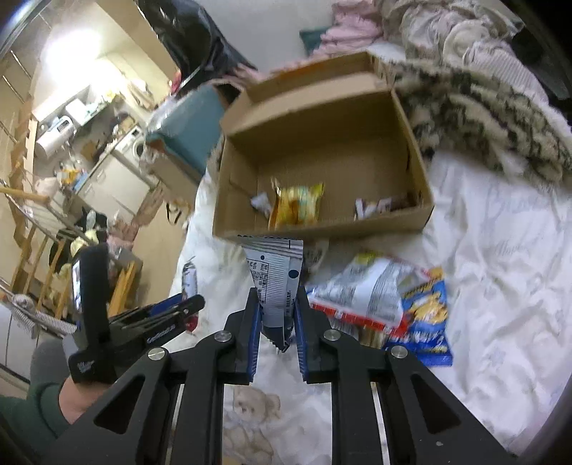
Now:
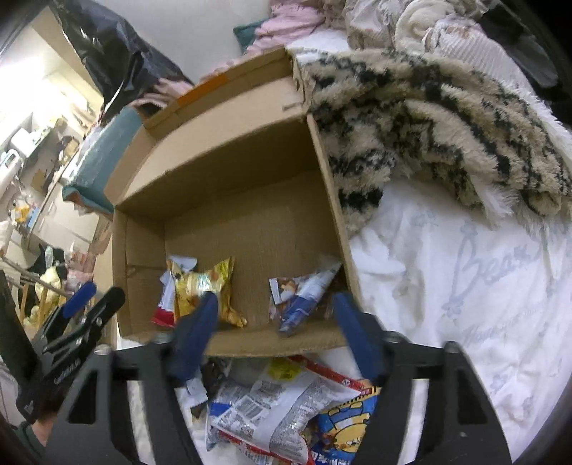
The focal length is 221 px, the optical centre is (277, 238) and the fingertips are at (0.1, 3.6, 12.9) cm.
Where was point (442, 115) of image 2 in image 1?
[471, 103]
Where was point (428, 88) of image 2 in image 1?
[462, 87]
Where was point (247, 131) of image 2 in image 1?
[347, 94]
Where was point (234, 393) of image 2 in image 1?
[328, 276]
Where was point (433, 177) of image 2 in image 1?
[467, 147]
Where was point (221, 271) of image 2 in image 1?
[317, 189]
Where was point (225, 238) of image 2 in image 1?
[314, 174]
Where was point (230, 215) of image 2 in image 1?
[318, 160]
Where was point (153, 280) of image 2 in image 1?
[244, 202]
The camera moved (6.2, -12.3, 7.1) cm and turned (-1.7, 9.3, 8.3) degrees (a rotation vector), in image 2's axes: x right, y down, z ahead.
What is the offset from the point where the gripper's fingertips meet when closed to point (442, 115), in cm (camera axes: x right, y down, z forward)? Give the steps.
Same point in image 1: (471, 103)
Lens distortion: too large to triangulate
Estimated depth ≈ 14.5 cm
Right of the camera ≈ 16.2 cm
Down from the camera ≈ -12.0 cm
Offset = (right, down, depth) − fingertips = (16.2, -12.0, 14.5) − (0.1, 3.6, 12.9) = (16.1, -15.6, 1.6) cm
If I closed now, would that point be between the fingertips? no
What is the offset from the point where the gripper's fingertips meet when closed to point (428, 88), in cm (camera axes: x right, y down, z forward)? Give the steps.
Same point in image 1: (462, 87)
Lens distortion: too large to triangulate
Estimated depth ≈ 14.7 cm
Right of the camera ≈ 15.7 cm
Down from the camera ≈ -15.4 cm
Offset = (right, down, depth) − fingertips = (15.7, -15.4, 14.7) − (0.1, 3.6, 12.9) = (15.6, -19.0, 1.8) cm
If I closed now, would that point be between the fingertips? no
